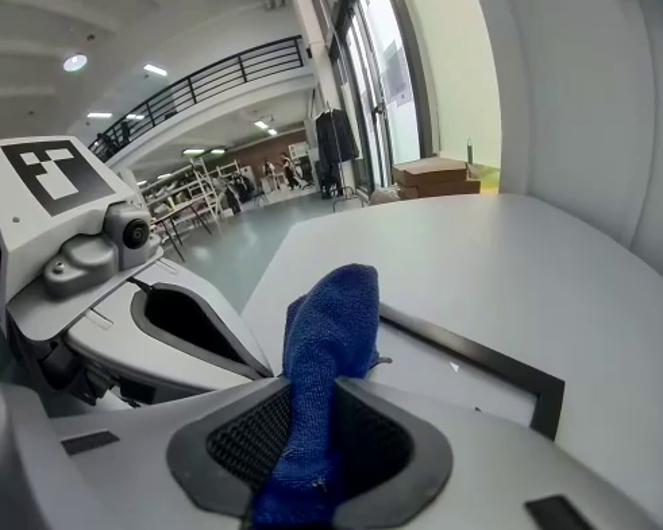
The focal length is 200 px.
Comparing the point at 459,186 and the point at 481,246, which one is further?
the point at 459,186

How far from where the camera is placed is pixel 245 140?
14.264 ft

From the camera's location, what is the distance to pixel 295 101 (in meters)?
3.717

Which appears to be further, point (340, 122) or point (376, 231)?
point (340, 122)

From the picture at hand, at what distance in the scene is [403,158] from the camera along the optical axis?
69.87 inches

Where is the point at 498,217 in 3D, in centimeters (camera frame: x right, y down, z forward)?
(29.6, -8.6, 30.8)

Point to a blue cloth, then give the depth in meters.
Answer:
(322, 336), 0.104 meters

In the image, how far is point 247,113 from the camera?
12.137 ft

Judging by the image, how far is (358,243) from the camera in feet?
1.011

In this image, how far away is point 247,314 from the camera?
0.673ft

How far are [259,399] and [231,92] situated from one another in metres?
5.013

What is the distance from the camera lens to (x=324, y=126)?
2.678 metres

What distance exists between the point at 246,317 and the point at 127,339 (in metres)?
0.144

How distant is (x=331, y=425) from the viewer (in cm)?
8.9

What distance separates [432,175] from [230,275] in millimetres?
2181

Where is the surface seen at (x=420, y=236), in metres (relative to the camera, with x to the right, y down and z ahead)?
(0.130, -0.042, 0.288)

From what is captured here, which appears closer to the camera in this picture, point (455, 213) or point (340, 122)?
point (455, 213)

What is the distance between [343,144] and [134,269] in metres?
3.192
